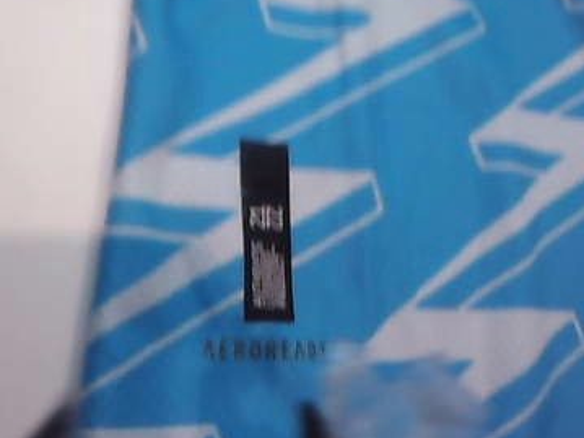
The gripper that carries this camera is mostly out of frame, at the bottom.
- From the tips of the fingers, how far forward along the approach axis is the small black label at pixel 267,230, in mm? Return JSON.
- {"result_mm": 110}
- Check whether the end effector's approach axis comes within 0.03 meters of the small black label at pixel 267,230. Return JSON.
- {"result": false}
